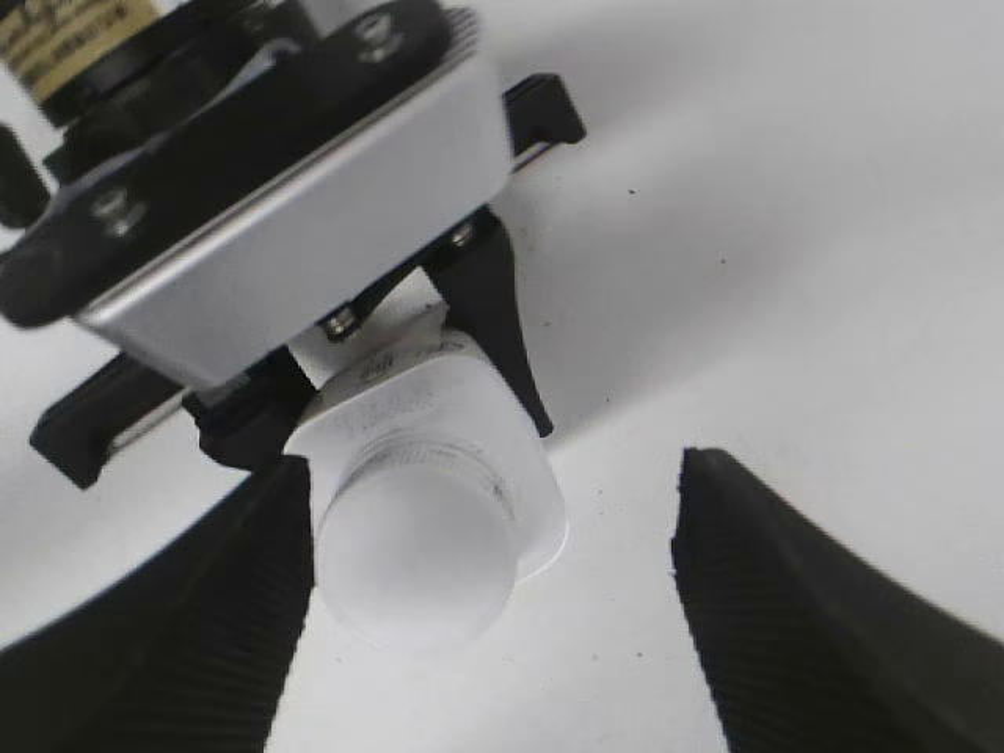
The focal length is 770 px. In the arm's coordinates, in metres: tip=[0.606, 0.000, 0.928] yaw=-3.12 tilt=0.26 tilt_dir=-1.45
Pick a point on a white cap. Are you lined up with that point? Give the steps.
White cap: pixel (416, 556)
Where the gripper would land: (500, 429)
Error right in the image ≈ -0.016 m
Error up in the image ≈ -0.018 m
Image right, in the arm's axes = (cos(yaw), sin(yaw)) = (cos(-3.12), sin(-3.12)) = (-1.000, -0.022)
Image up, in the arm's axes = (-sin(yaw), cos(yaw)) = (0.022, -1.000)
Move = error right · image right + error up · image up = -0.016 · (-1.000, -0.022) + (-0.018) · (0.022, -1.000) = (0.016, 0.018) m
Target = tip + move = (0.606, 0.000) + (0.016, 0.018) = (0.622, 0.018) m
Length of the move = √(0.016² + 0.018²) = 0.024 m
Lined up (within 0.02 m)? 0.024 ≥ 0.02, so no
